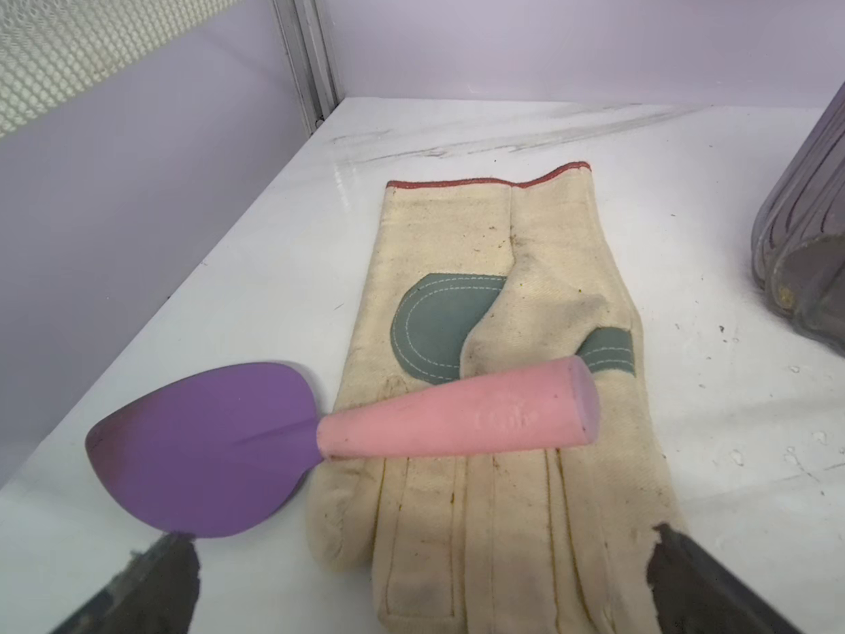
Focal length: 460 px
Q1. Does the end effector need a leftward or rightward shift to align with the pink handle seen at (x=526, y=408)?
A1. From what I can see, right.

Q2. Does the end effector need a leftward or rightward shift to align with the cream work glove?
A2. From what I can see, right.

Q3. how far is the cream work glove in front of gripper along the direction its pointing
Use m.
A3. Around 0.037 meters to go.

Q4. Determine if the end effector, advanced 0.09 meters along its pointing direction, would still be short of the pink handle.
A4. No.

